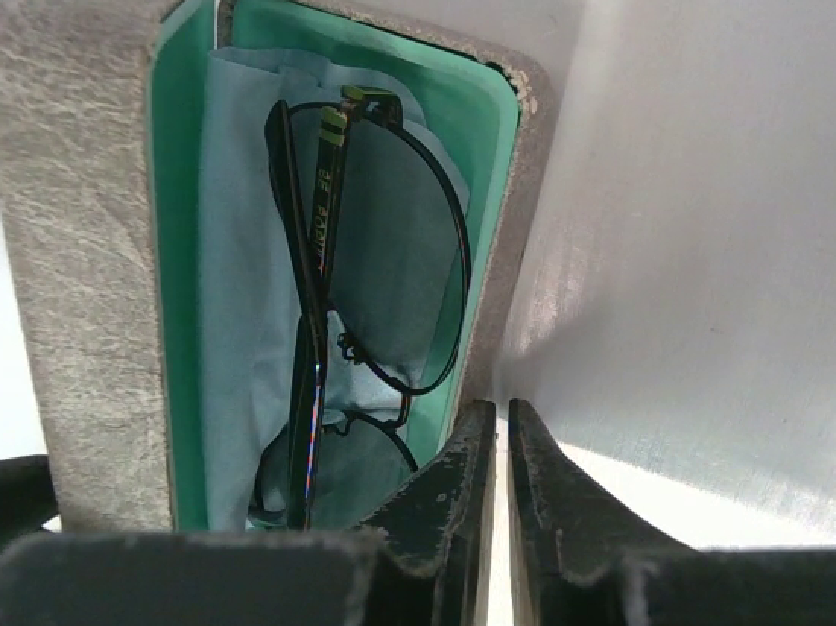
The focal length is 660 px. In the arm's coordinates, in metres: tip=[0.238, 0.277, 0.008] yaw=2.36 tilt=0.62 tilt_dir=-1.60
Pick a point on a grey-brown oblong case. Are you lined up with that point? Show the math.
Grey-brown oblong case: at (96, 38)
Where the gripper would land if it went straight down: (505, 404)
Gap right in the image ≈ -0.019 m
Gap up in the image ≈ 0.079 m
Image right, in the arm's axes = (cos(yaw), sin(yaw)) = (cos(2.36), sin(2.36)) = (-0.710, 0.704)
Image up, in the arm's axes = (-sin(yaw), cos(yaw)) = (-0.704, -0.710)
Move = gap right * image right + gap up * image up = -0.019 * (-0.710, 0.704) + 0.079 * (-0.704, -0.710) = (-0.042, -0.069) m
Target = tip + move = (0.238, 0.277) + (-0.042, -0.069) = (0.196, 0.208) m
Distance to move = sqrt((-0.042)^2 + (-0.069)^2) = 0.081 m
Lined up (within 0.02 m)? 0.081 >= 0.02, so no
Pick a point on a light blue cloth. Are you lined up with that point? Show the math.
Light blue cloth: at (248, 306)
Where the gripper would land if it went straight down: (505, 404)
Gap right in the image ≈ -0.053 m
Gap up in the image ≈ 0.024 m
Image right, in the arm's axes = (cos(yaw), sin(yaw)) = (cos(2.36), sin(2.36)) = (-0.710, 0.704)
Image up, in the arm's axes = (-sin(yaw), cos(yaw)) = (-0.704, -0.710)
Move = gap right * image right + gap up * image up = -0.053 * (-0.710, 0.704) + 0.024 * (-0.704, -0.710) = (0.021, -0.054) m
Target = tip + move = (0.238, 0.277) + (0.021, -0.054) = (0.259, 0.223) m
Distance to move = sqrt(0.021^2 + (-0.054)^2) = 0.058 m
Lined up (within 0.02 m)? 0.058 >= 0.02, so no
